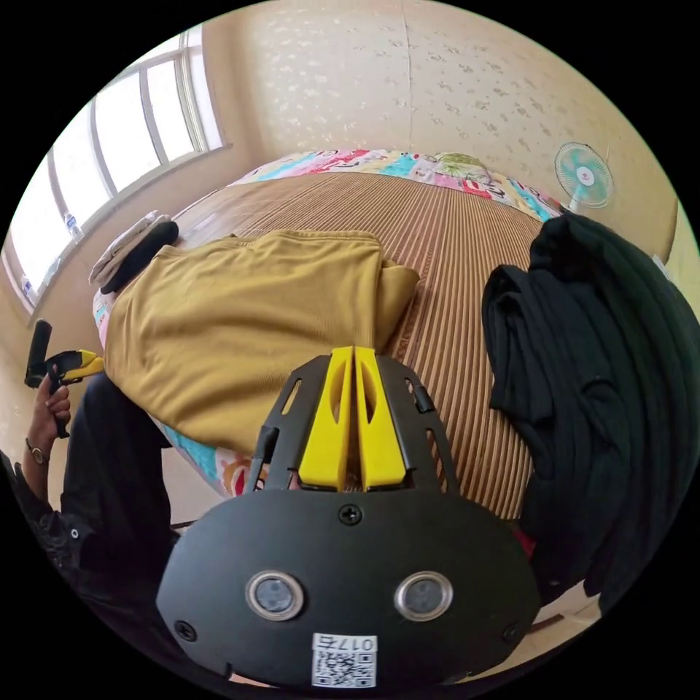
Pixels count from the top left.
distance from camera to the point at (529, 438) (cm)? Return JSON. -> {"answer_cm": 13.0}
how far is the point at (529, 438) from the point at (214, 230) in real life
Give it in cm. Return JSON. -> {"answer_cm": 72.7}
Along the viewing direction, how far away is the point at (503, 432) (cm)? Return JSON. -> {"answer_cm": 15.4}
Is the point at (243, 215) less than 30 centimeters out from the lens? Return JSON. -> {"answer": false}
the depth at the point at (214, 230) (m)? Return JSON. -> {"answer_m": 0.414}
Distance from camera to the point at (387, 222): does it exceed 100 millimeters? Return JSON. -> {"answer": true}
